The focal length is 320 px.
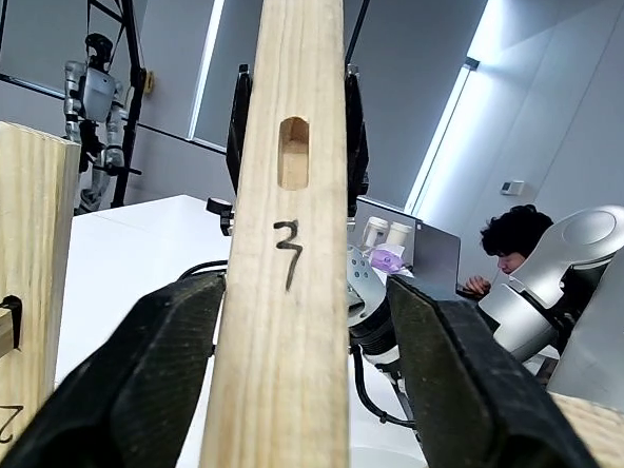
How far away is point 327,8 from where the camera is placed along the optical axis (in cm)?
13.8

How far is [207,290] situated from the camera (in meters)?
0.082

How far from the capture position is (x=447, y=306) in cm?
7.3

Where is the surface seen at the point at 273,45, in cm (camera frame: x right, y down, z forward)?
(-1.5, -7.3, 13.0)

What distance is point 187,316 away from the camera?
2.85 inches

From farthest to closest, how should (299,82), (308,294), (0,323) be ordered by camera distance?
(0,323)
(299,82)
(308,294)

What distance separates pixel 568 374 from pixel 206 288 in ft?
0.878

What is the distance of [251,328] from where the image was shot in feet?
0.268

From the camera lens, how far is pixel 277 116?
11.4 cm

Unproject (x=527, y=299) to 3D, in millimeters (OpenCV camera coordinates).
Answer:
(200, 61, 293)

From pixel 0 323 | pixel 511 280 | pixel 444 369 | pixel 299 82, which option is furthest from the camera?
pixel 511 280

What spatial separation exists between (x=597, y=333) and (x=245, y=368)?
0.256m

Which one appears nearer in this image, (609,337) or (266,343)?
(266,343)

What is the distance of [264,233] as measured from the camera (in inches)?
3.83

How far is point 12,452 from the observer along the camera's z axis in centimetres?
4.0

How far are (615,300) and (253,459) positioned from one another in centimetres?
26.4

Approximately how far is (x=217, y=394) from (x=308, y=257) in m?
0.043

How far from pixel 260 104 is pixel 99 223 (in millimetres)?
756

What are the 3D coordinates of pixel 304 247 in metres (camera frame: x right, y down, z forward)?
(-0.003, 0.004, 0.101)

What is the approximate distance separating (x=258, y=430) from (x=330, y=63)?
0.402ft

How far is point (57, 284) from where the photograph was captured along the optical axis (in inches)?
7.36

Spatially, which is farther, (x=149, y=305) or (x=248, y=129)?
(x=248, y=129)
